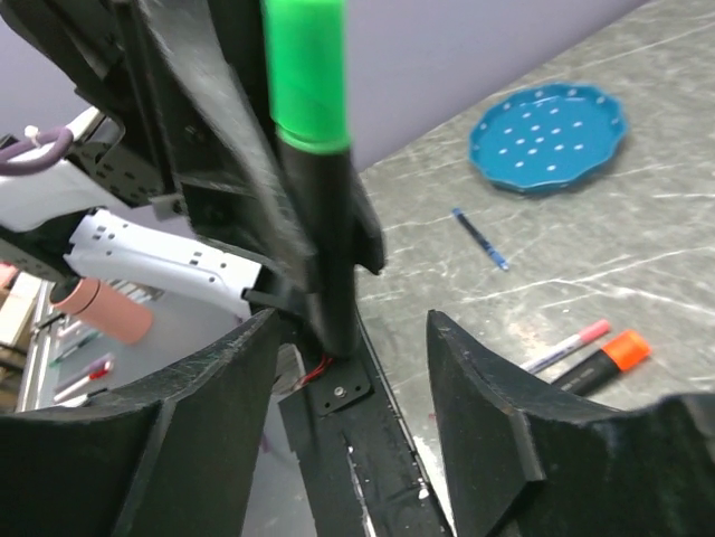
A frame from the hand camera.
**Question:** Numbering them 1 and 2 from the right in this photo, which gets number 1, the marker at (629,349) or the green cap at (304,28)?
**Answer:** the marker

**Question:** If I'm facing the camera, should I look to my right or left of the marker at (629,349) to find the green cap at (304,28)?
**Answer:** right

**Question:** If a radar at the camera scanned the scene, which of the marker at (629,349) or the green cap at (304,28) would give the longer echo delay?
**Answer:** the marker

